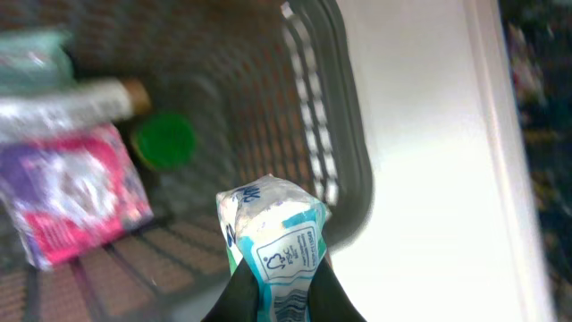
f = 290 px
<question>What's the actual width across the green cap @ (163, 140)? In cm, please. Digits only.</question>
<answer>7</answer>
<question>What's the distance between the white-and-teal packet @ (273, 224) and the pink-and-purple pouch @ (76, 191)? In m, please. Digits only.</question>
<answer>0.33</answer>
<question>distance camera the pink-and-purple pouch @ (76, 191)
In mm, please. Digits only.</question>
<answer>312</answer>
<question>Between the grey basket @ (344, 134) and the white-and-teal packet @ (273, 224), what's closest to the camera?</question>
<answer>white-and-teal packet</answer>
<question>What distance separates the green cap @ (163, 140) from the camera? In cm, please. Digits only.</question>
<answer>36</answer>
